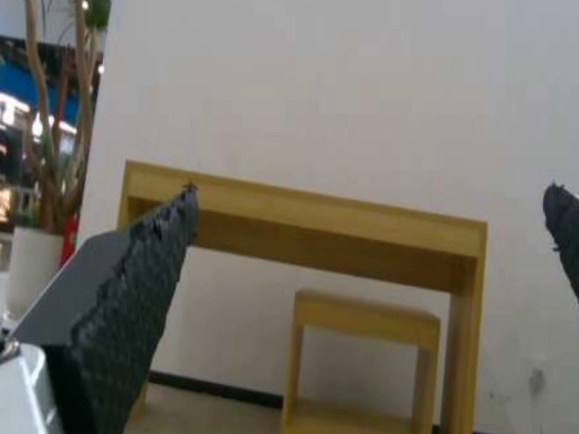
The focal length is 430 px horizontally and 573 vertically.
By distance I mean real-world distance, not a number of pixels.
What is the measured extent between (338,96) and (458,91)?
24.52 inches

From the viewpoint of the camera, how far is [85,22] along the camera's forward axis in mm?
2587

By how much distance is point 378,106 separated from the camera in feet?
7.12

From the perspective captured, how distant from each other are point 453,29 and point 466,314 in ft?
3.95

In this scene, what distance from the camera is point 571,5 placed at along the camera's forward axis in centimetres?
206.9

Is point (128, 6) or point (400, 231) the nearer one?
point (400, 231)

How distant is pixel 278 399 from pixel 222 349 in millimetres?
337

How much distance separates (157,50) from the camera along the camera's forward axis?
2.33 m

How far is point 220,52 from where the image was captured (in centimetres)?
229.2

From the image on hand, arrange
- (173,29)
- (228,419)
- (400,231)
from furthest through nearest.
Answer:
(173,29) → (228,419) → (400,231)

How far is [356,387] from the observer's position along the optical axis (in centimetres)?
210.4

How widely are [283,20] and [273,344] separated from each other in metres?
1.27

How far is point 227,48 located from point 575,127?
72.69 inches

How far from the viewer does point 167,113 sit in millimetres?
2308

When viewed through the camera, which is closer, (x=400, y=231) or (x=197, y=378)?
(x=400, y=231)

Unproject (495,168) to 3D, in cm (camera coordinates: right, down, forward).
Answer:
(105.2, -18.7, 207.4)

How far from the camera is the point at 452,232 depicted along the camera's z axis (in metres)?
1.48

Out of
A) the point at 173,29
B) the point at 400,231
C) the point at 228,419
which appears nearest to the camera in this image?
the point at 400,231

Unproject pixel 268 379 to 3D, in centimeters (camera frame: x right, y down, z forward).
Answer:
(-10.0, 61.1, 216.8)

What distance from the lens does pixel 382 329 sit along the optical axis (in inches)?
64.17

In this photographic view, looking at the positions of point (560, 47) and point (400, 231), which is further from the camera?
point (560, 47)

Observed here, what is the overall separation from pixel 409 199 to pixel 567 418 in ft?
3.66

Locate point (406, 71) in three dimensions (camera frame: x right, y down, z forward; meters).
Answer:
(0.611, -0.570, 2.162)
